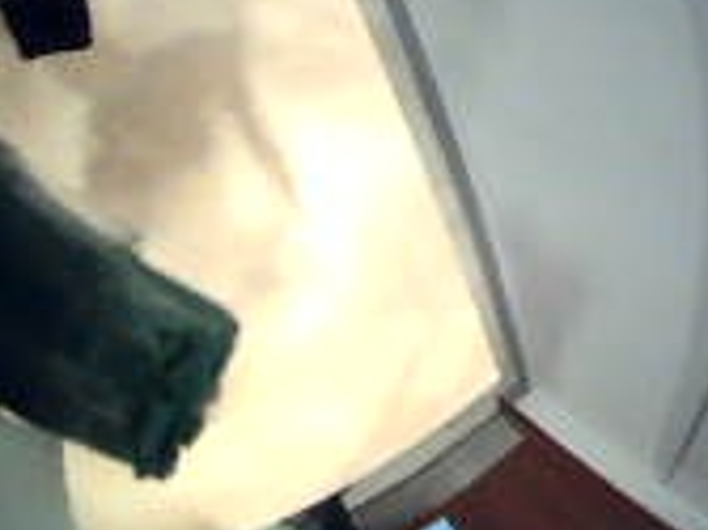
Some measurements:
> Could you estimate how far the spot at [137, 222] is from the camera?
About 17.1 cm.
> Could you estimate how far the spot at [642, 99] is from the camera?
About 34.1 cm.
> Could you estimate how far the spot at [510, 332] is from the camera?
About 123.8 cm.
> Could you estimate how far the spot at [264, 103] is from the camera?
About 17.1 cm.
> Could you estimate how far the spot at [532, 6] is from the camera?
About 41.1 cm.
